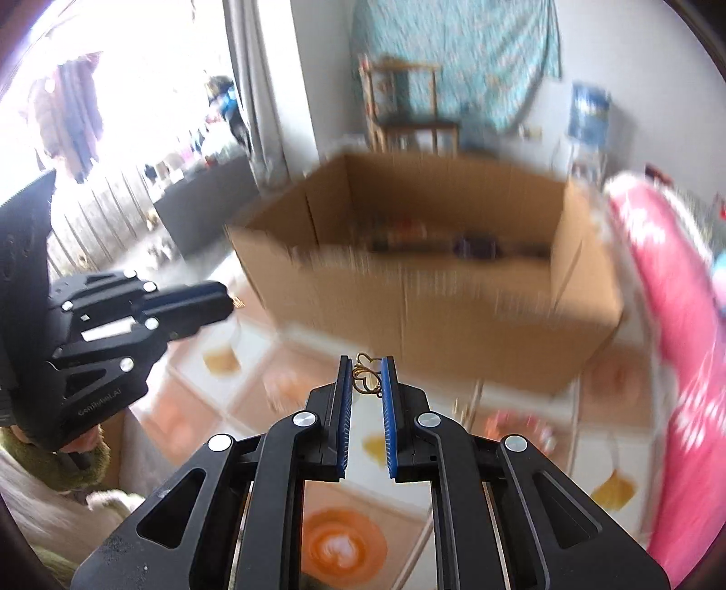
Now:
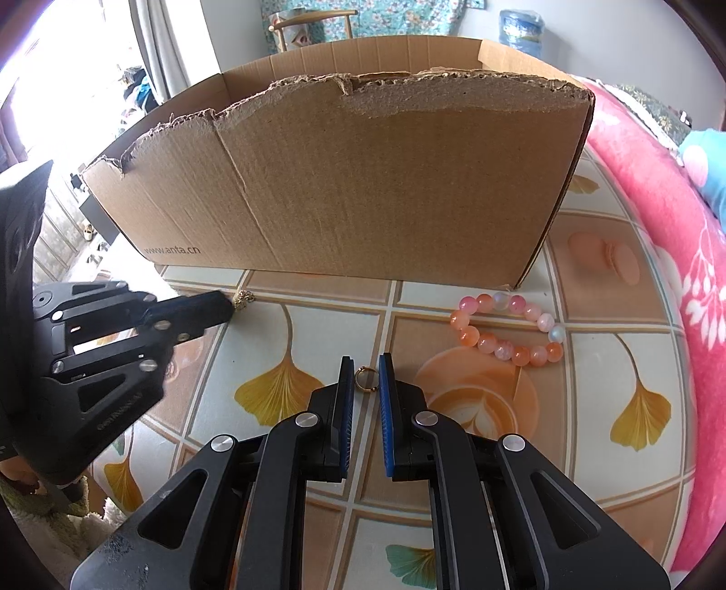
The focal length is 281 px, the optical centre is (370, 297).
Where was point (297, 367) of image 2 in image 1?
hidden
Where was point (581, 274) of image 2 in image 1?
[596, 391]
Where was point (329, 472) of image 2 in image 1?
on the gripper
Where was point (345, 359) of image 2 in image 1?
on the gripper
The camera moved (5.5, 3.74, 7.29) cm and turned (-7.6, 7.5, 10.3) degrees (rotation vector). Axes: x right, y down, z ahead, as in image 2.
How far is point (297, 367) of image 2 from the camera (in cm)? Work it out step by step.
Same point in image 1: hidden, so can't triangulate
Depth ≈ 13.2 cm
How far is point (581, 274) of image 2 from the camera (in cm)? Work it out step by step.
Same point in image 1: (596, 391)
Lens distortion: too large to triangulate
Depth ≈ 13.8 cm
